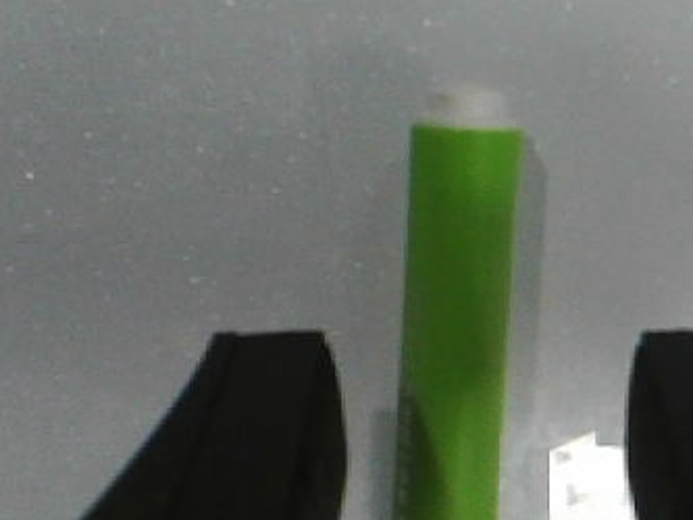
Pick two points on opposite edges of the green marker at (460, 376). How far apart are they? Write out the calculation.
Actual size ≈ 1.5 cm
Edges: (401, 373), (507, 379)
Size in pixels = √((507 - 401)² + (379 - 373)²) = 106 px
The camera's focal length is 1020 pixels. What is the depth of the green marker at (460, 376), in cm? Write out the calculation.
Depth = focal length · actual size / size in pixels = 1020 · 1.5 / 106 = 14.4 cm
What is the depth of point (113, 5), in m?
0.155
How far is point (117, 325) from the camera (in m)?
0.156
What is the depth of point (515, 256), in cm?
15.7
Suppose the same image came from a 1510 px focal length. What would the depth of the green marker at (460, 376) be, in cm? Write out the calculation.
Depth = focal length · actual size / size in pixels = 1510 · 1.5 / 106 = 21.4 cm
